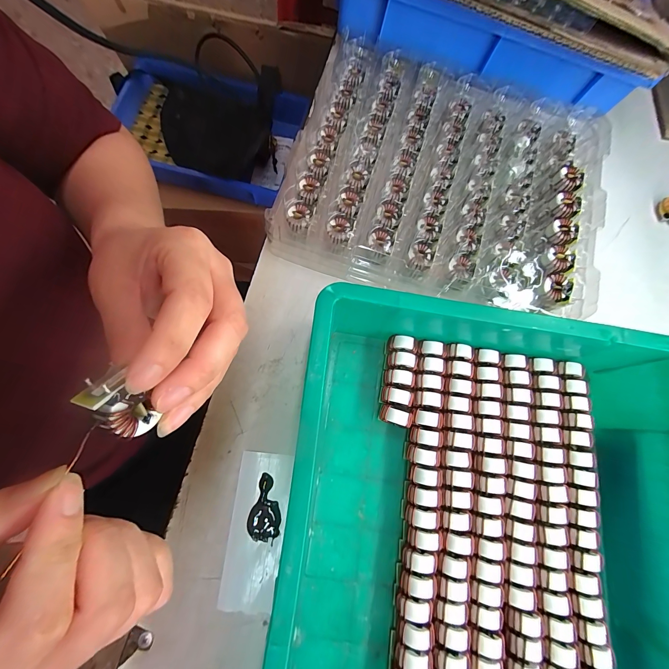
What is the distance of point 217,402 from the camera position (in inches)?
10.78

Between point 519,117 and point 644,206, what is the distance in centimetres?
19.9

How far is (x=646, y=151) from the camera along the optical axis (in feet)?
1.329

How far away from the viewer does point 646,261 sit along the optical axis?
1.187 ft

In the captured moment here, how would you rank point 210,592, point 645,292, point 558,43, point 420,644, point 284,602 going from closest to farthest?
point 284,602, point 420,644, point 210,592, point 558,43, point 645,292

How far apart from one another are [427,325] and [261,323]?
0.152m

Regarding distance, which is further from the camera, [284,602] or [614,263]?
[614,263]

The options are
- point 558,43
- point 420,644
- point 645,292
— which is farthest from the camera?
point 645,292

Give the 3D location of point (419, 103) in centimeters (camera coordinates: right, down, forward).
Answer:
(9.4, -25.3, 33.8)

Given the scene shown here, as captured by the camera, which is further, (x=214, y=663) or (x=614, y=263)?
(x=614, y=263)

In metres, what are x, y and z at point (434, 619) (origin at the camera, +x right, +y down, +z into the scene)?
(0.073, 0.209, 0.226)

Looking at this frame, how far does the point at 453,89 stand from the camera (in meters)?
0.343

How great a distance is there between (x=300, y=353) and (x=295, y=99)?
0.625 metres

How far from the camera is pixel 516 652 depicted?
0.222 meters

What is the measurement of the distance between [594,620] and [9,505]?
36.3 centimetres

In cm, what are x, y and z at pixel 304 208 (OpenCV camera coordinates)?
(-2.8, -12.1, 29.5)

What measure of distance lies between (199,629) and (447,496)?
21.5 cm

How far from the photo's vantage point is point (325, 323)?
8.65 inches

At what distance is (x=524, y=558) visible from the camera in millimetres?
314

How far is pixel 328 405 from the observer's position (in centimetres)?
27.7

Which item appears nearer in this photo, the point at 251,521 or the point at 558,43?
the point at 251,521

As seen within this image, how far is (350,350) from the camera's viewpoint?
0.958ft

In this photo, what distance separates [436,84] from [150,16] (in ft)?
1.822
